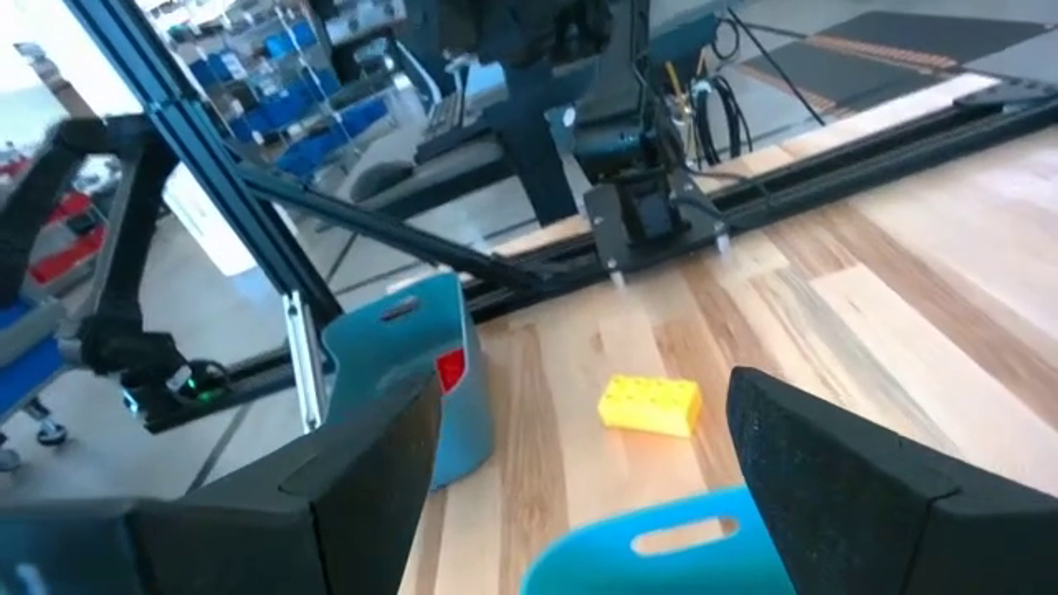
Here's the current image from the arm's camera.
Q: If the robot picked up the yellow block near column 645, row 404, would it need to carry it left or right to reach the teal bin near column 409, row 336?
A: left
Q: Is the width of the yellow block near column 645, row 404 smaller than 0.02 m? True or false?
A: False.
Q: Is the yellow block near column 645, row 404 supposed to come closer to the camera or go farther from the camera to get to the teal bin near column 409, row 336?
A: farther
